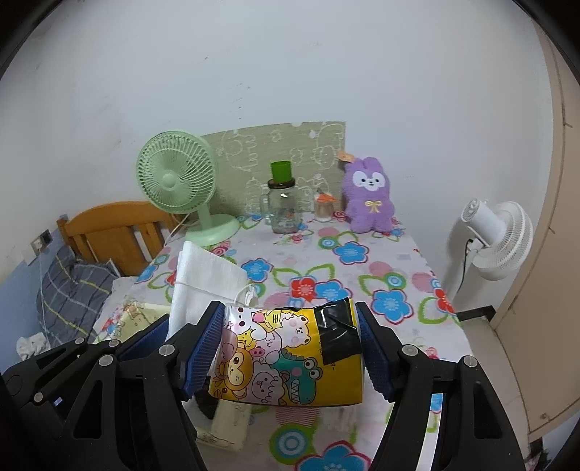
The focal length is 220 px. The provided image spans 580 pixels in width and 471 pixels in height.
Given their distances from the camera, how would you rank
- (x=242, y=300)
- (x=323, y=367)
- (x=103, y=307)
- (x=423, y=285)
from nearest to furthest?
(x=323, y=367), (x=242, y=300), (x=423, y=285), (x=103, y=307)

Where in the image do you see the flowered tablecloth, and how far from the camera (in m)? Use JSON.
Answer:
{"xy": [363, 275], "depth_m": 0.433}

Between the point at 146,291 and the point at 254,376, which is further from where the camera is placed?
the point at 146,291

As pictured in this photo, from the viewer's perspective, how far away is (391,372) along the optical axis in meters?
0.064

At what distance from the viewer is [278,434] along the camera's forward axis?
0.201 m

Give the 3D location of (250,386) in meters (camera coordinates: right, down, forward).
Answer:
(-0.017, 0.064, 0.088)

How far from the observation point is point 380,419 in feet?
0.658

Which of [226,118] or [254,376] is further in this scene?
[226,118]

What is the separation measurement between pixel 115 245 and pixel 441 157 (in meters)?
1.365

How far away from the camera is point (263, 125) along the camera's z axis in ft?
1.901

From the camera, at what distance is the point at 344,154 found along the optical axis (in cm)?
59.6

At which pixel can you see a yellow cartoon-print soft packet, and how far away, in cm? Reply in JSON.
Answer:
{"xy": [286, 359], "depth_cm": 9.3}

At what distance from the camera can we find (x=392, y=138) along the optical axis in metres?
0.560

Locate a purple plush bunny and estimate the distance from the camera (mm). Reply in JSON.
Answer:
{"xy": [370, 196], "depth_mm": 544}

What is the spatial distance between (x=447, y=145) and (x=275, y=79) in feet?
1.885

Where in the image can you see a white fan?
[497, 232]

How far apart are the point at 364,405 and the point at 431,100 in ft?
2.559

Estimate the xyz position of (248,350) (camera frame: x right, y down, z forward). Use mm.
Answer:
(-19, 50, 100)

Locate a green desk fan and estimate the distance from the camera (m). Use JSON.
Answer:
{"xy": [181, 185], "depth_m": 0.456}

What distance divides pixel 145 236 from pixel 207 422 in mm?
799

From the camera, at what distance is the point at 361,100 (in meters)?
0.509

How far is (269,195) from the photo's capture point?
56.5 cm

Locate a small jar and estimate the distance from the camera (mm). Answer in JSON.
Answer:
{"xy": [323, 207], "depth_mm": 614}
